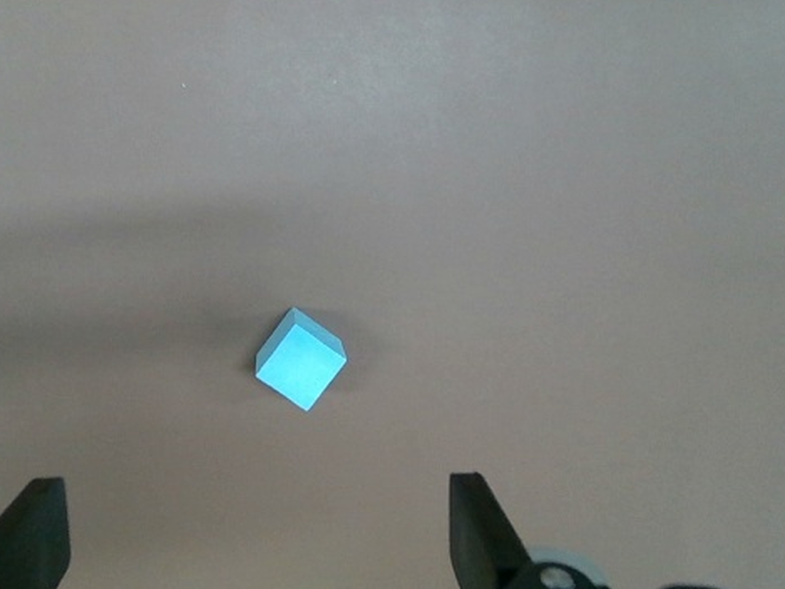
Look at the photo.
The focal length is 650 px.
Looking down the gripper's axis, the fingertips are behind the light blue block @ (302, 357) by 40.4 centimeters.
Measured sideways from the fingers, the position of the light blue block @ (302, 357) is 1.3 centimeters right.
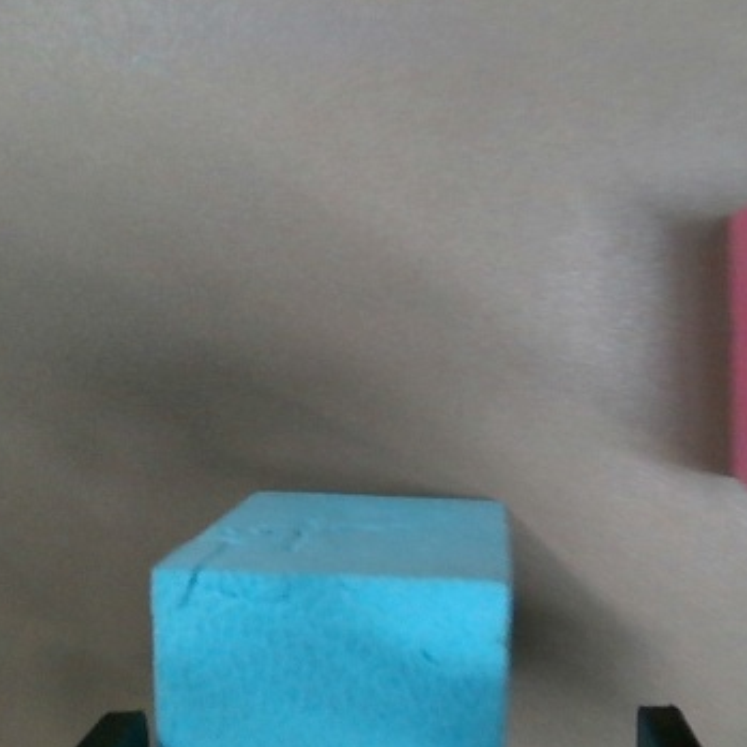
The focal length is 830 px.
Measured sideways from the fingers, the position of the light blue block @ (332, 623) is 0.7 centimeters left.
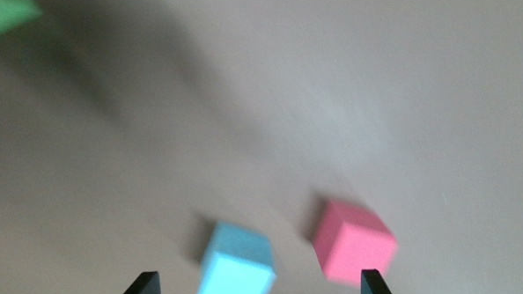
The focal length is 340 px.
Measured sideways from the fingers, the position of the light blue block @ (238, 263) is 3.1 centimeters left.
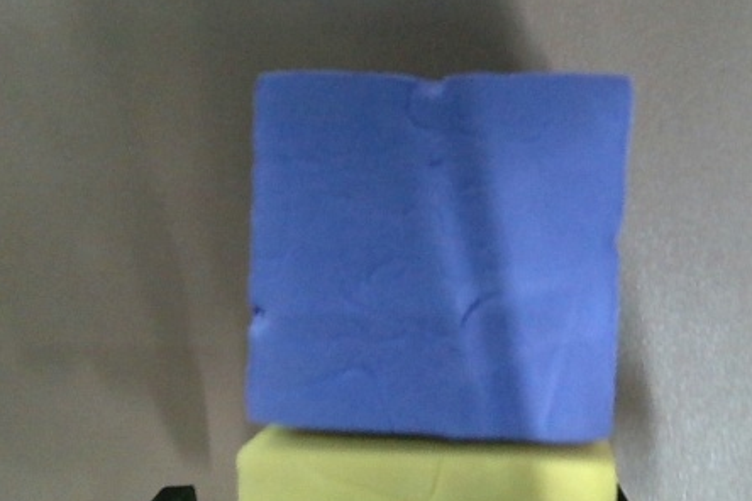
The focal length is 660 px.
Measured sideways from the fingers, the position of the purple block @ (437, 217) is 1.1 centimeters right.
